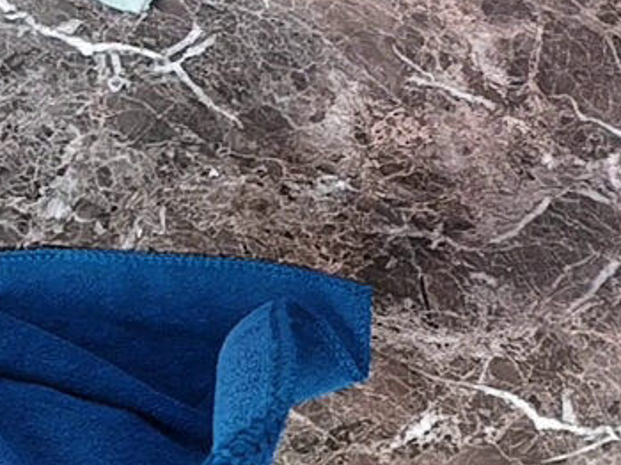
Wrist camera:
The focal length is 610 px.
[request] Depth of the blue towel located at (15, 362) from the viewer?
[reply] Its depth is about 9.9 inches.
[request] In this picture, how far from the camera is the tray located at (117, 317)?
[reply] I don't see the tray anywhere in the frame.
